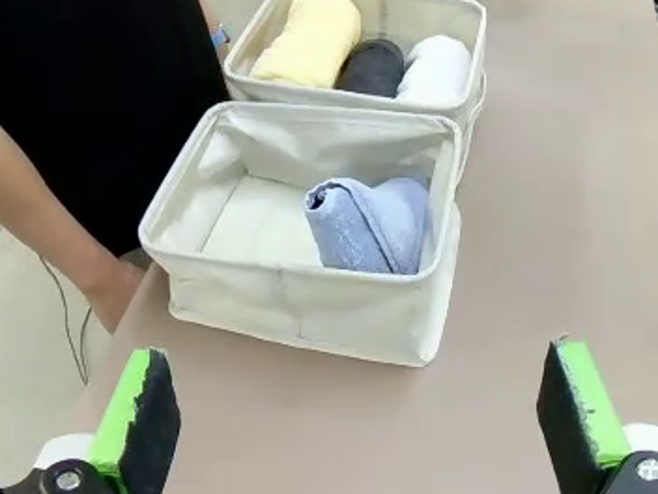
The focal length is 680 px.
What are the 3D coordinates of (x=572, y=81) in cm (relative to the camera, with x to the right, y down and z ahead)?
(35.0, -23.2, 90.5)

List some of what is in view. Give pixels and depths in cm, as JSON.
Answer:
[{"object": "white roll", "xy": [434, 70], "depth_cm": 77.1}]

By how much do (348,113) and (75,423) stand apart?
423 millimetres

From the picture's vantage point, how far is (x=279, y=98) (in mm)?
725

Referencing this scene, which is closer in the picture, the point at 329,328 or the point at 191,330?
the point at 329,328

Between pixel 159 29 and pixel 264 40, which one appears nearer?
pixel 159 29

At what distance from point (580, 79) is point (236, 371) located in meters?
0.631

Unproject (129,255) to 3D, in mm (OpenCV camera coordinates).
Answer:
(-270, 14, 895)

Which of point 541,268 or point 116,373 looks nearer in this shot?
point 116,373

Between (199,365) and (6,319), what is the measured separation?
1368 millimetres

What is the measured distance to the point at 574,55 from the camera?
945 millimetres

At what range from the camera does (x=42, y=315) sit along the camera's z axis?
1779 mm

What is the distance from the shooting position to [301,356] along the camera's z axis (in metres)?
0.664

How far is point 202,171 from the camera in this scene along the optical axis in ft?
2.433

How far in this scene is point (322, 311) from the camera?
61.9 cm

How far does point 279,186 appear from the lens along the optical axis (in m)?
0.795

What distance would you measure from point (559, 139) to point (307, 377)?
0.453 meters

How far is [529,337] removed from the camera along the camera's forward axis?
0.661m
